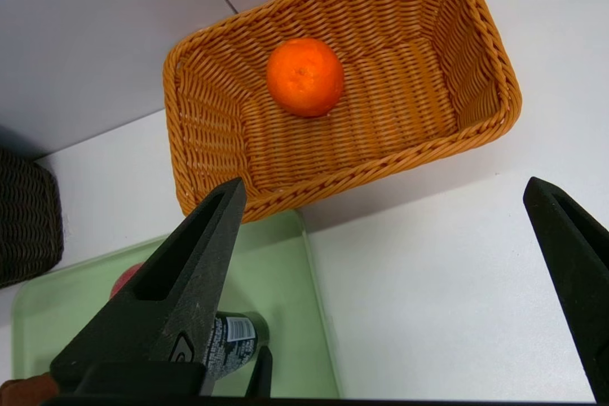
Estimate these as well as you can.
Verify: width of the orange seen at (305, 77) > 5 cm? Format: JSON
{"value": true}
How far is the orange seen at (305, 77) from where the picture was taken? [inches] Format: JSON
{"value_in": 12.7}
